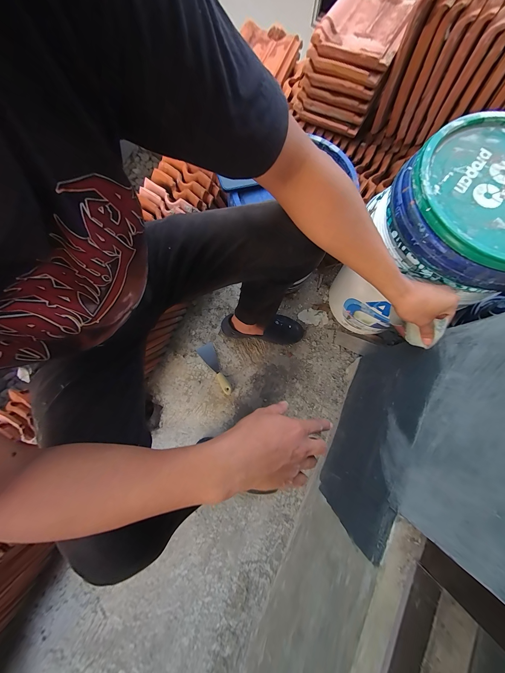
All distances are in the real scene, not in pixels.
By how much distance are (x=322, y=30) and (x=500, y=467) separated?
95.6 centimetres

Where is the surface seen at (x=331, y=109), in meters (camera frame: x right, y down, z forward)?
(0.225, -0.648, 0.679)

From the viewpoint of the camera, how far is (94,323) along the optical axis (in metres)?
0.306

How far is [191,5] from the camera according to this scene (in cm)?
16.4

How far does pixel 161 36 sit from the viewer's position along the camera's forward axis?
0.527 feet

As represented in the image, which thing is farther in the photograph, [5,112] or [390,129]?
[390,129]

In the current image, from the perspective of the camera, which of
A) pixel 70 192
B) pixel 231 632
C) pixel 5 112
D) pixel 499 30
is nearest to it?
pixel 5 112

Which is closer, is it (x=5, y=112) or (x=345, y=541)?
(x=5, y=112)

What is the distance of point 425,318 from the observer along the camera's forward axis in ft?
1.350

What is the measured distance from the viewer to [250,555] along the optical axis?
2.414 feet

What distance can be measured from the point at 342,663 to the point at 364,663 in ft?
0.109

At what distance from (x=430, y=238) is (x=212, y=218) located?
37.5 cm

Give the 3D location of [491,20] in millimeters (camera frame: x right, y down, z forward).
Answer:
(483, -637, 479)

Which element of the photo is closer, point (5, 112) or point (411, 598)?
point (5, 112)

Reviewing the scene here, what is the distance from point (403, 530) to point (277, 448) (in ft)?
0.841

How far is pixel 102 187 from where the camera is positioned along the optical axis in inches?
8.94

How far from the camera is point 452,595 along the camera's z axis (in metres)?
0.279

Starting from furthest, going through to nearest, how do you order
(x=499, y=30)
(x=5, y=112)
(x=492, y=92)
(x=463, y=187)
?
(x=492, y=92) > (x=499, y=30) > (x=463, y=187) > (x=5, y=112)

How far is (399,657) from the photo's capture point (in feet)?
0.955

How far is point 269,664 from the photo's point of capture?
52.7 centimetres

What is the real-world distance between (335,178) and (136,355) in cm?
42.5

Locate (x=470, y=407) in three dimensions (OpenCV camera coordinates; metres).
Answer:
(0.292, 0.096, 0.319)

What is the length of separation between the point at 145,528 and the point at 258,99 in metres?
0.530
